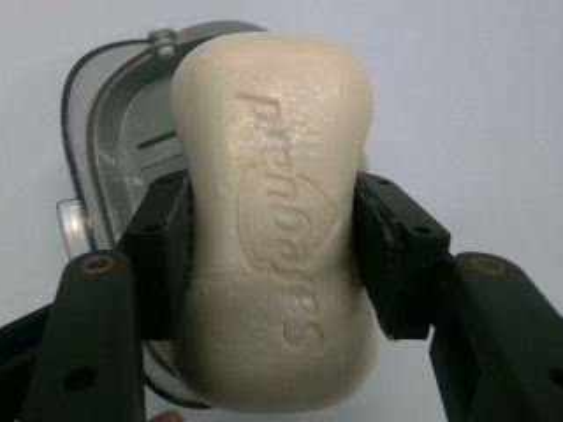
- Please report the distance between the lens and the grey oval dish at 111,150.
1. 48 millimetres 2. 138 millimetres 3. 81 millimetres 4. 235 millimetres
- 2
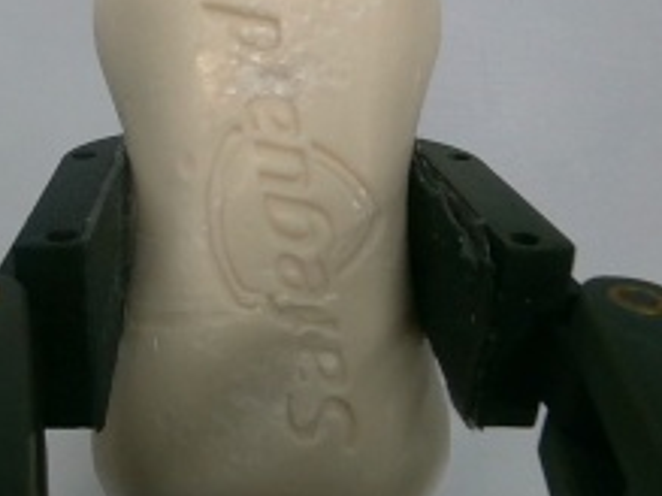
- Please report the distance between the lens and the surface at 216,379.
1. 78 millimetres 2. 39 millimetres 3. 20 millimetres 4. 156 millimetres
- 1
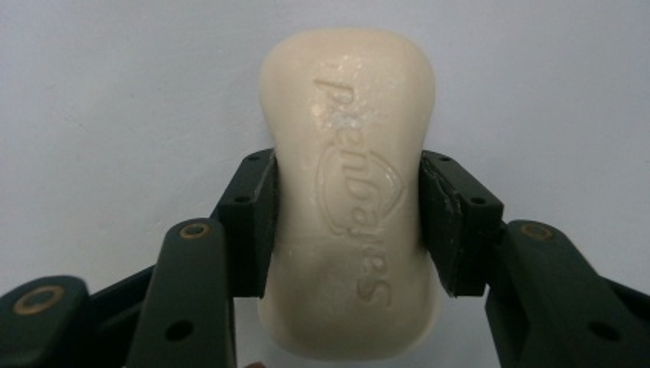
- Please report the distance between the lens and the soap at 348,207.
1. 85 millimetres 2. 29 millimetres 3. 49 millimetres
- 1
